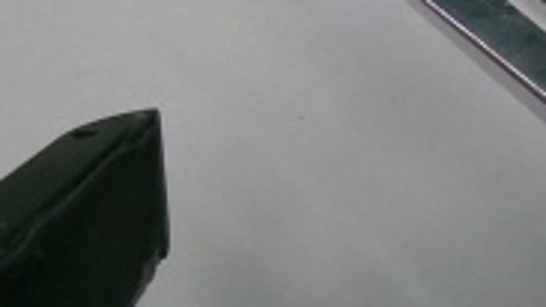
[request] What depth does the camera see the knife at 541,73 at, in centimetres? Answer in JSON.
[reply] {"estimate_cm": 13.5}
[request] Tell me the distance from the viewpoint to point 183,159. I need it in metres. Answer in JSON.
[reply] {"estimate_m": 0.143}
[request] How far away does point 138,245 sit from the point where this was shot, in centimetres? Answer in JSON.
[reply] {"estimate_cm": 8.2}
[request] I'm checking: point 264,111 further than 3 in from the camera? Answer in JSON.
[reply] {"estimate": true}
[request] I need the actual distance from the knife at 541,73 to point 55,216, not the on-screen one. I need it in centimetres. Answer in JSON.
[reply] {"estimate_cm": 10.7}
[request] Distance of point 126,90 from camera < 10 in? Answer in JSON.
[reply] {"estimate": true}
